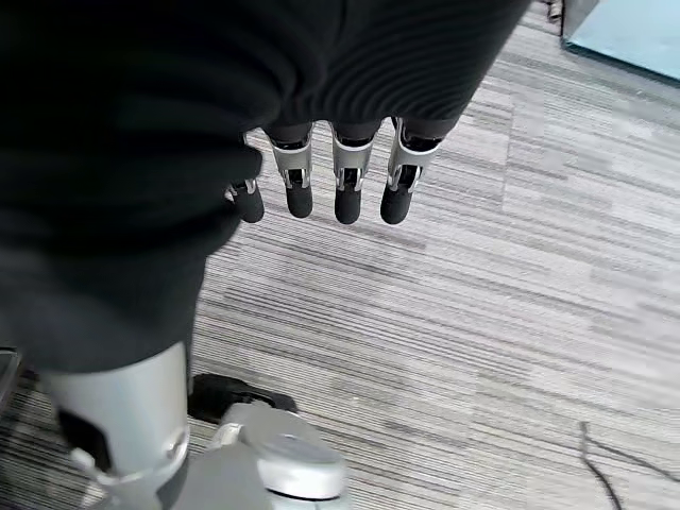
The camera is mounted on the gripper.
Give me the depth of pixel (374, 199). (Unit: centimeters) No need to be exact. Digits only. 64
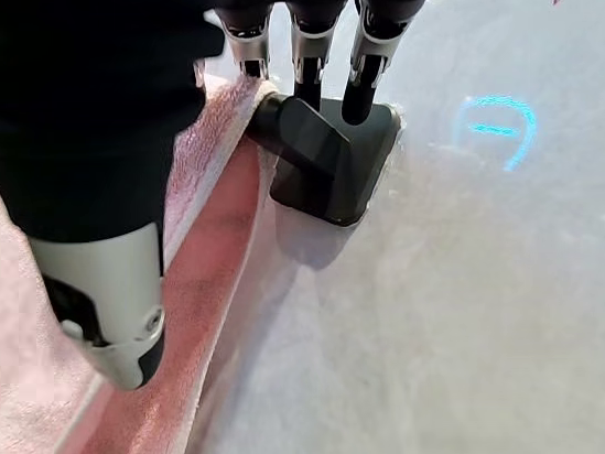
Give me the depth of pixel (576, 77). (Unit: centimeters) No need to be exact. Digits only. 21
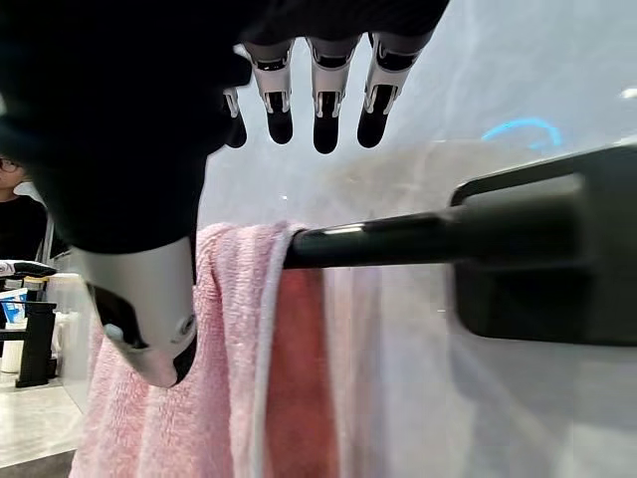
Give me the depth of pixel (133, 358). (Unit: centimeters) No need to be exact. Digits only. 8
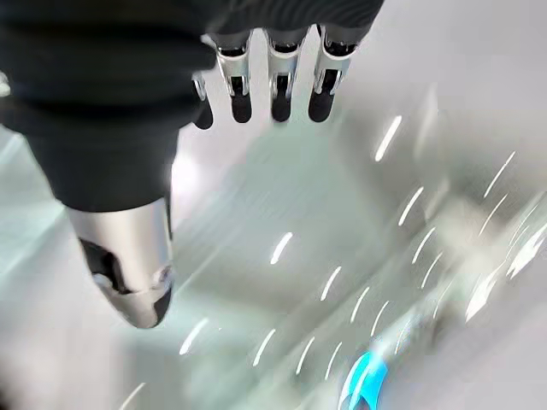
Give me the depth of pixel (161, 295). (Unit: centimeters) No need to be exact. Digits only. 8
